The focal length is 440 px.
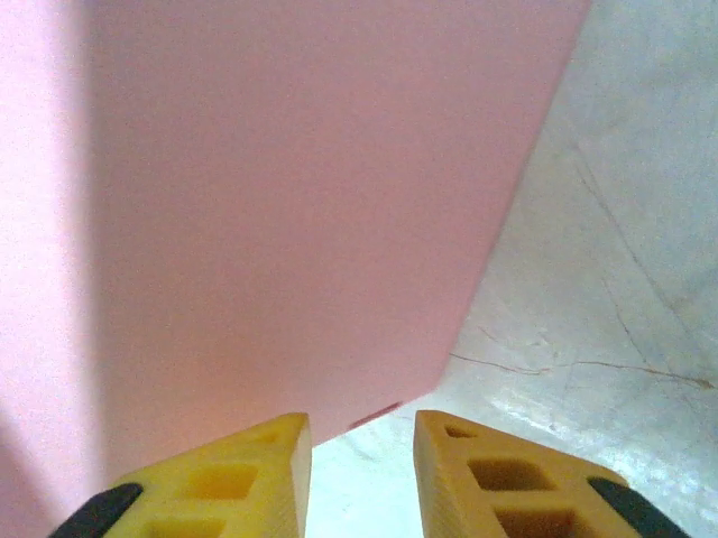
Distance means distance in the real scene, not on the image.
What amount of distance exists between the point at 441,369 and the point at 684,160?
8.8 cm

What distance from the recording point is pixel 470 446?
73mm

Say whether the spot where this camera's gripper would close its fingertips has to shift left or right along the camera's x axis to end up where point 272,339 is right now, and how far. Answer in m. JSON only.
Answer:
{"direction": "left", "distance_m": 0.019}

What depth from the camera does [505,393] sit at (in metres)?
0.13

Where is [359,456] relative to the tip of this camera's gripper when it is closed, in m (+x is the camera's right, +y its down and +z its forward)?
(0.001, 0.045, 0.095)

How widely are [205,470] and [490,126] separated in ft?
0.29

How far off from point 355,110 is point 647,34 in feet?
0.22

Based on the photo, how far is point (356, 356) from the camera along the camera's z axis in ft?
0.37

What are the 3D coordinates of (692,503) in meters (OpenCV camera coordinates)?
(0.073, 0.051, 0.095)

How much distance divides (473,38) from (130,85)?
61mm

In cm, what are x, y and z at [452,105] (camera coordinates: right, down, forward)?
(2.0, -3.3, 8.7)

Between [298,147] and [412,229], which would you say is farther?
[412,229]

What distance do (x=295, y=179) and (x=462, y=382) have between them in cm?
9.4

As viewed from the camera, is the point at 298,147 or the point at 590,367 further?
the point at 590,367

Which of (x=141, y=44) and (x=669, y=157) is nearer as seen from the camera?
(x=141, y=44)

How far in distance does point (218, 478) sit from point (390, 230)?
0.06m

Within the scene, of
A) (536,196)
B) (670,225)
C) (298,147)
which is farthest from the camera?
(536,196)

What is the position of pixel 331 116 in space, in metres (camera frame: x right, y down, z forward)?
(-0.004, -0.025, 0.072)

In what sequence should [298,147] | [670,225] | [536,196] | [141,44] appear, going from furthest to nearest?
[536,196] > [670,225] > [298,147] > [141,44]

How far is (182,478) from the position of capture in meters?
0.07

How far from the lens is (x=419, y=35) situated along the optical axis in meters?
0.07

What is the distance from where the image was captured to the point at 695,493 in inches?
3.71

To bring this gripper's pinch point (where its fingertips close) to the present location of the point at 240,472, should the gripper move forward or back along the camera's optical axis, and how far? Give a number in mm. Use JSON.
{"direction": "back", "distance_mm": 22}

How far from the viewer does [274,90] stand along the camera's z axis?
0.06 m

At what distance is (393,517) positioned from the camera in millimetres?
175

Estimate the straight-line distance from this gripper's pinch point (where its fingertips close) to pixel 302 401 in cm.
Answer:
2.3

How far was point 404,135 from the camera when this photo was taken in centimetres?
8.4
